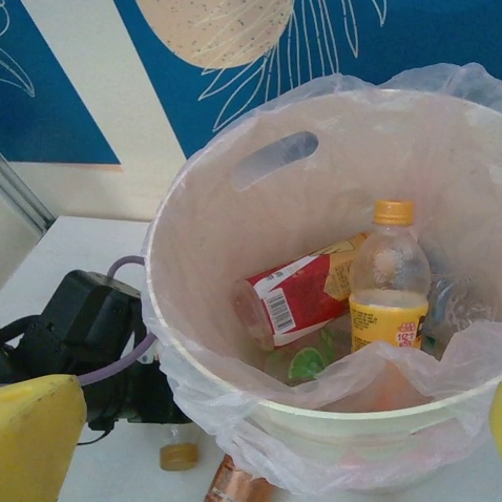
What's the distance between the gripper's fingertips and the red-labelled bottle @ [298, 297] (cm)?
about 24.9 cm

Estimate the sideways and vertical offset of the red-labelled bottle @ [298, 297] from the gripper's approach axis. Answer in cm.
1.2 cm right, 11.7 cm down

